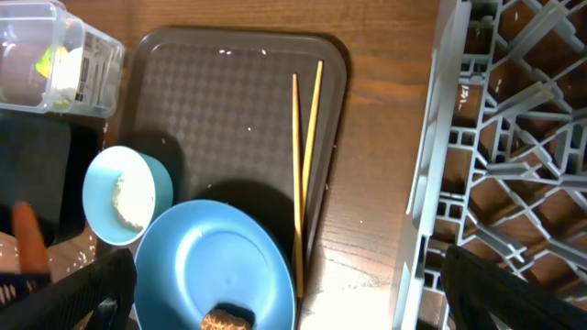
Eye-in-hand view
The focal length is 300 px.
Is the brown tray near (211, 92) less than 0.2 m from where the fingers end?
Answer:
nope
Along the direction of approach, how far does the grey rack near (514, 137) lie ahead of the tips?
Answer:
0.17 m
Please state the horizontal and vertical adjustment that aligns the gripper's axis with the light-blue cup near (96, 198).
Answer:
left 0.26 m, then down 0.13 m
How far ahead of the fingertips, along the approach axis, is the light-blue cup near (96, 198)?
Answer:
0.26 m
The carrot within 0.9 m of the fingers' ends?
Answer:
yep
